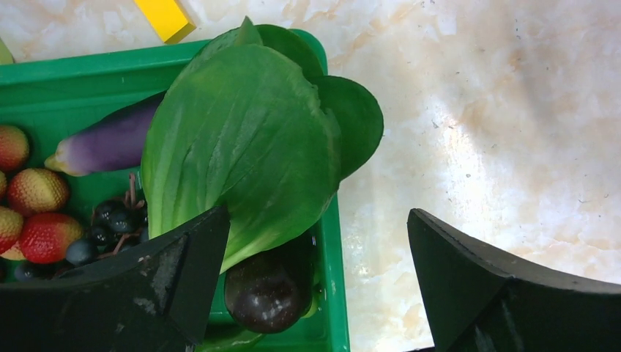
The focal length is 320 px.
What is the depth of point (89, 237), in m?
0.23
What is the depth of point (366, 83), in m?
0.23
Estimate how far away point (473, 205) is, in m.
0.24
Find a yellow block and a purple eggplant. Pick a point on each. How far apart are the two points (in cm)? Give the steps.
Yellow block: at (173, 26), depth ≈ 22.7 cm
Purple eggplant: at (102, 148), depth ≈ 21.9 cm
Difference in the image plane ≈ 10.1 cm
Depth difference = 22.7 − 21.9 = 0.8 cm
Total distance = √(difference in the image plane² + depth difference²) = √(10.1² + 0.8²) = 10.1 cm
